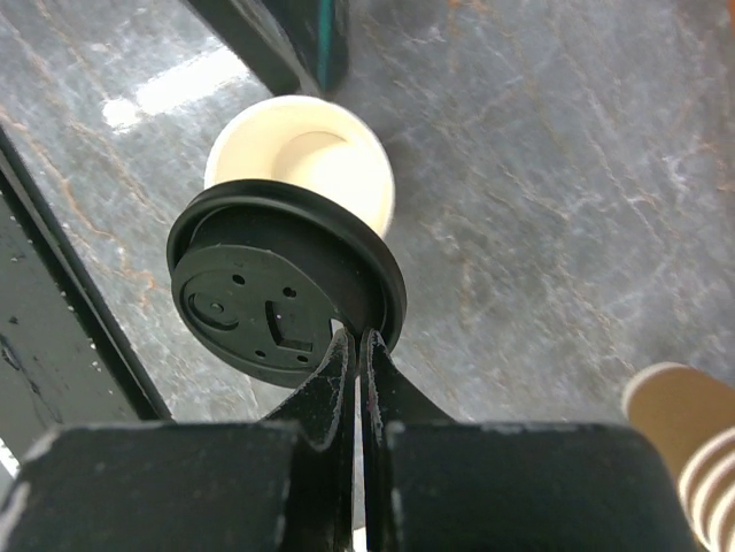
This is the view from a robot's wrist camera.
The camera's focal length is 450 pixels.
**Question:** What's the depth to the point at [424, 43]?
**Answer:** About 27.3 centimeters.

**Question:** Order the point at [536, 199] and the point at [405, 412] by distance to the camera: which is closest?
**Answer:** The point at [405, 412].

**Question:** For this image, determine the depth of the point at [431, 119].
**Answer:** About 28.6 centimeters.

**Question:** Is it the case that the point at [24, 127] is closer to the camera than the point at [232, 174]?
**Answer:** No.

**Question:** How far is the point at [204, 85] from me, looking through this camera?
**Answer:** About 28.3 centimeters.

